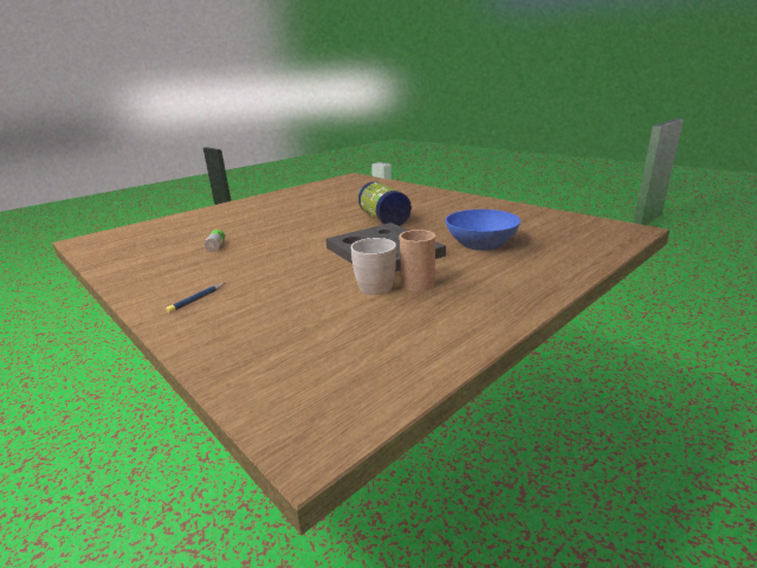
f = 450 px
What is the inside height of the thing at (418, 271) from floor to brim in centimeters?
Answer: 7.0 cm
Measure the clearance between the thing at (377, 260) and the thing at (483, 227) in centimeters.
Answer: 15.0 cm
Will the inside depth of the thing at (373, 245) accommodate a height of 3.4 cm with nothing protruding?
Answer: yes
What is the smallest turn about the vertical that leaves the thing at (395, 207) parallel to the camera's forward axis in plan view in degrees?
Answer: 22 deg
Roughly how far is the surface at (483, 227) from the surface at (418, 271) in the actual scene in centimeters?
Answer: 25.7 cm
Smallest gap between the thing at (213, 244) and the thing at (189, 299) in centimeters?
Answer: 15.7 cm
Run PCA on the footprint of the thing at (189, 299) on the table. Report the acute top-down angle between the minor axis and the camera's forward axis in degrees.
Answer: 57 deg
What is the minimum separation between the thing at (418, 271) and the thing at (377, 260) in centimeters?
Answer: 0.6 cm
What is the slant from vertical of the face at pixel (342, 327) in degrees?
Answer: 90 deg
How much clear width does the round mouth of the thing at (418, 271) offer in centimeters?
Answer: 4.4 cm
